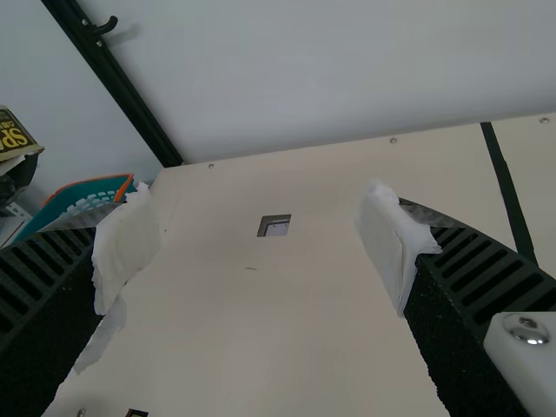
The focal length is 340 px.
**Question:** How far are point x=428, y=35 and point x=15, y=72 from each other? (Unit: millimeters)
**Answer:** The segment joining point x=428, y=35 and point x=15, y=72 has a length of 935 mm.

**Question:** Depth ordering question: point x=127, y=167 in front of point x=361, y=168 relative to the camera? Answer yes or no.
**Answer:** no

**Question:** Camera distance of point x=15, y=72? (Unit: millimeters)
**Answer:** The distance from the camera to point x=15, y=72 is 821 mm.

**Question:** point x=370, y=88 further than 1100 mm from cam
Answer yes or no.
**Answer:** no

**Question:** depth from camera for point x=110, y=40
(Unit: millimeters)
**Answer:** The range from the camera to point x=110, y=40 is 730 mm.

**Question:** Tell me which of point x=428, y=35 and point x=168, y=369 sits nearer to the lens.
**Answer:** Between point x=428, y=35 and point x=168, y=369, the one that comes first in depth is point x=168, y=369.

